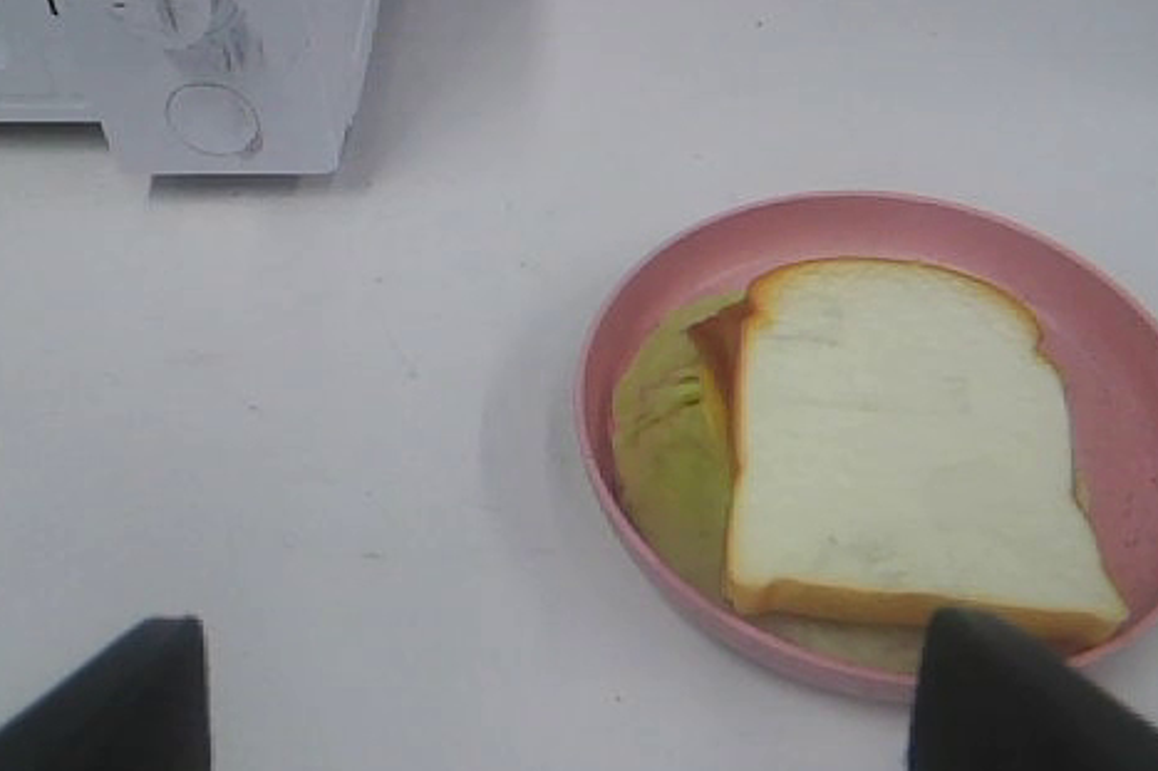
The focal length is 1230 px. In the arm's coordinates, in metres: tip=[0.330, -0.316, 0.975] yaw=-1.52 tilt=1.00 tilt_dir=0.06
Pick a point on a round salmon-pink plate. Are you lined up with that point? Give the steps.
Round salmon-pink plate: pixel (1146, 454)
Spot straight below the gripper: below the picture
Offset right in the picture ≈ 0.205 m
Offset up in the picture ≈ 0.182 m
Picture right, in the arm's axes = (cos(yaw), sin(yaw)) = (cos(-1.52), sin(-1.52)) = (0.051, -0.999)
Picture up, in the arm's axes = (-sin(yaw), cos(yaw)) = (0.999, 0.051)
Move = offset right * picture right + offset up * picture up = 0.205 * (0.051, -0.999) + 0.182 * (0.999, 0.051) = (0.192, -0.196) m
Goal = tip + move = (0.330, -0.316) + (0.192, -0.196) = (0.522, -0.512) m
Length of the move = sqrt(0.192^2 + (-0.196)^2) = 0.274 m
Lined up (within 0.02 m)? 0.274 >= 0.02, so no
